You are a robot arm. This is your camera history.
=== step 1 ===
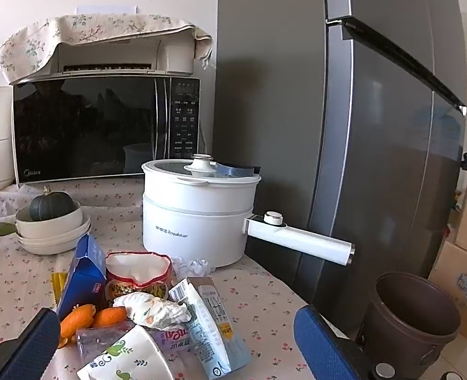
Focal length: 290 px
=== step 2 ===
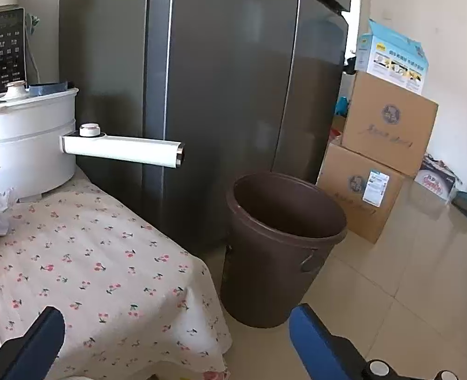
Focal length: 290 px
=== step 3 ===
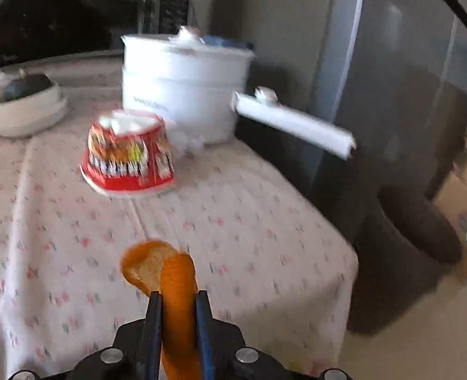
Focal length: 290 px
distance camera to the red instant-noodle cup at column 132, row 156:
32 cm
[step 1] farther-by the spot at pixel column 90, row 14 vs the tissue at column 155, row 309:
21 cm
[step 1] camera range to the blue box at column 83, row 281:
28 cm
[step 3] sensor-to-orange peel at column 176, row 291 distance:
11 cm
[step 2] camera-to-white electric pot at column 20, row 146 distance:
36 cm
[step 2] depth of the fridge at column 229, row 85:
59 cm
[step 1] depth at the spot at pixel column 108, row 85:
59 cm
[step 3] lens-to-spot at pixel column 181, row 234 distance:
31 cm
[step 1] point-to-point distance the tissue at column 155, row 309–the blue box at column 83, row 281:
9 cm
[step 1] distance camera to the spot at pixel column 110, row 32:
51 cm
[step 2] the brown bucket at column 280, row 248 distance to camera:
49 cm
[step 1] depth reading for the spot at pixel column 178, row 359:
30 cm
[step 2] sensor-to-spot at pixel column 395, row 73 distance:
88 cm
